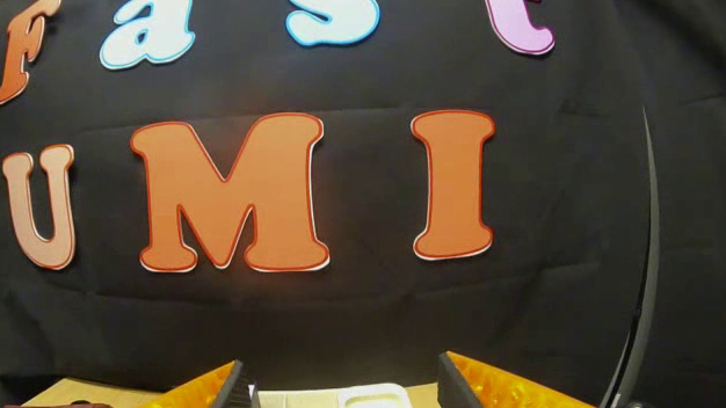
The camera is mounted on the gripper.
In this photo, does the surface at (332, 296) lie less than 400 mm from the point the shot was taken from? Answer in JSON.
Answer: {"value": false}
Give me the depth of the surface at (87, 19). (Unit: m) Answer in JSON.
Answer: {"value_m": 0.567}
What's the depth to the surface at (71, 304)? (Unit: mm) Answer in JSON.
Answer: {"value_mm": 614}
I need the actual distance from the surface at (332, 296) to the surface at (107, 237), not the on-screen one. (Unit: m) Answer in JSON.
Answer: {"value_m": 0.474}
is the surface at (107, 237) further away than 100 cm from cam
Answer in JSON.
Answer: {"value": false}
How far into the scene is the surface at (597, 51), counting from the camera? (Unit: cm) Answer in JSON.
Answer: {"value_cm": 71.2}
